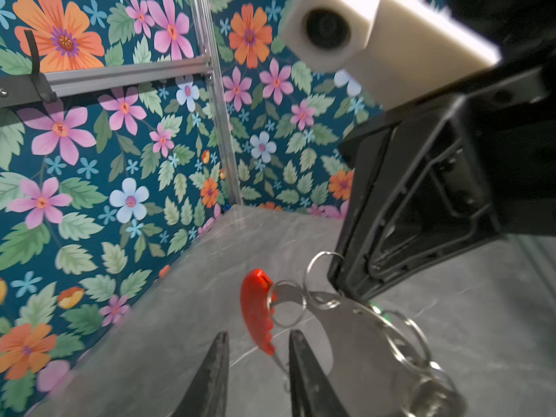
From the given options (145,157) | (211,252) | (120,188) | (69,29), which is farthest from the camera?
(211,252)

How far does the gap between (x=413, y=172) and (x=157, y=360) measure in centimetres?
46.0

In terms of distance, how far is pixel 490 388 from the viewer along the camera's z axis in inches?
13.29

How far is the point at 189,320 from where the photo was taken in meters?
0.443

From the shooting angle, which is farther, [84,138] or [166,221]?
[166,221]

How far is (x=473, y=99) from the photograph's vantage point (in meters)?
0.104

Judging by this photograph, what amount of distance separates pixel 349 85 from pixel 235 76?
0.996 feet

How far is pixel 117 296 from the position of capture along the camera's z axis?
46.6 centimetres

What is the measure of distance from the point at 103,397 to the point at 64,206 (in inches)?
11.44

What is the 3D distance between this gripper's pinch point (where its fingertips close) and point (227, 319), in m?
0.389

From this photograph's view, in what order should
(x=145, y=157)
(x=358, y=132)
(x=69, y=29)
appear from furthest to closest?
(x=145, y=157) → (x=69, y=29) → (x=358, y=132)

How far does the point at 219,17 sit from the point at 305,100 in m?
0.288

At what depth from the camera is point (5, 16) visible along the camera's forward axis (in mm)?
277

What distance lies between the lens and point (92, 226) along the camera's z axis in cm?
41.0

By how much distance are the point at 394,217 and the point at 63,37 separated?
506 millimetres

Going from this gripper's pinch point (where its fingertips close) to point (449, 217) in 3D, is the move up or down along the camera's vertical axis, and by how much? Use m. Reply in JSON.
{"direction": "up", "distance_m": 0.047}

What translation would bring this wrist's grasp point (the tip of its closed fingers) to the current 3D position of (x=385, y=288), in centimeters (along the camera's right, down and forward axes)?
(5.6, -1.6, 1.7)

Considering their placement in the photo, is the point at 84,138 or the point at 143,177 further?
the point at 143,177

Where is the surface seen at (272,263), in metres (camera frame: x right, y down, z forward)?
(-0.015, 0.124, 0.558)

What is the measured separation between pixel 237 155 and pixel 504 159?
712 millimetres

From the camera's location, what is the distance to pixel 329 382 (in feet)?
0.233

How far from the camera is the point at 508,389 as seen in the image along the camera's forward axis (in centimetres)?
33.7

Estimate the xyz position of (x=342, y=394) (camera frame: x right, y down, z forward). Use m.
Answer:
(0.017, 0.047, 0.064)

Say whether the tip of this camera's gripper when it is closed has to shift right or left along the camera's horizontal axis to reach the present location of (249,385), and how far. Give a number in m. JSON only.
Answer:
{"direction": "left", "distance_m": 0.037}

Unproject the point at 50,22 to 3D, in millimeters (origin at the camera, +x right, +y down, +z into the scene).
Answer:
(-332, -255, 319)

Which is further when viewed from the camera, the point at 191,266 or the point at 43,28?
the point at 191,266

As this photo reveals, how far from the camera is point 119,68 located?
1.305ft
